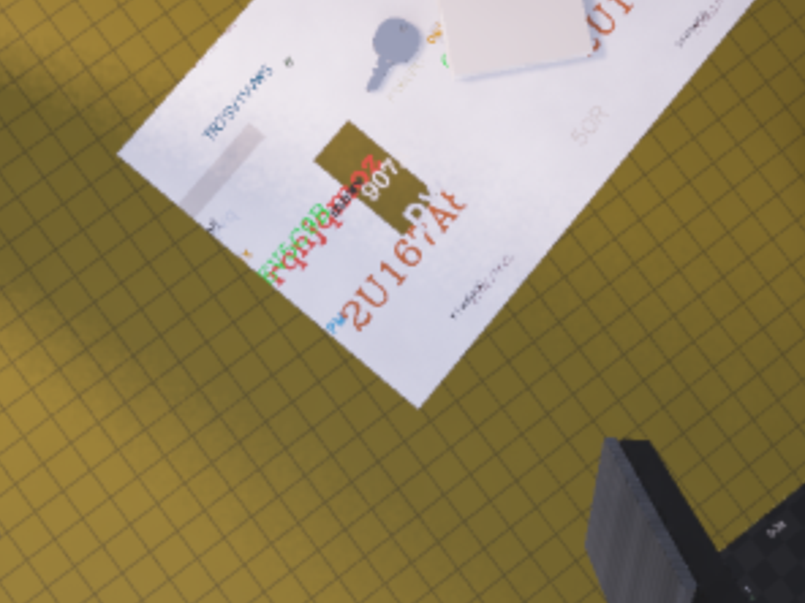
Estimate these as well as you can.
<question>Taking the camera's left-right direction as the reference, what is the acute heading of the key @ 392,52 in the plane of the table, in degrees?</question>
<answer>60 degrees</answer>
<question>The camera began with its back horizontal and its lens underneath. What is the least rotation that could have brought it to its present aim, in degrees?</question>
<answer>6 degrees</answer>
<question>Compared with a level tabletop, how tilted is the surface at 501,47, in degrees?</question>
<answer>0 degrees</answer>
